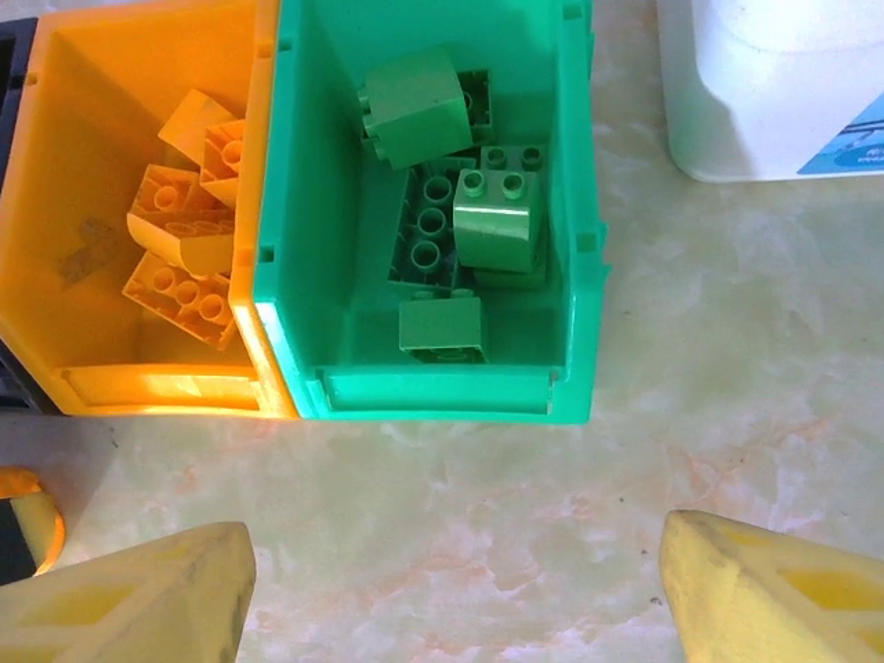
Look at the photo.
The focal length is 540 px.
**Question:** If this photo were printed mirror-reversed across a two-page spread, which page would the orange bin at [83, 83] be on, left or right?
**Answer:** Right

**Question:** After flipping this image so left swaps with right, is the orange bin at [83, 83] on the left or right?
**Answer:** Right

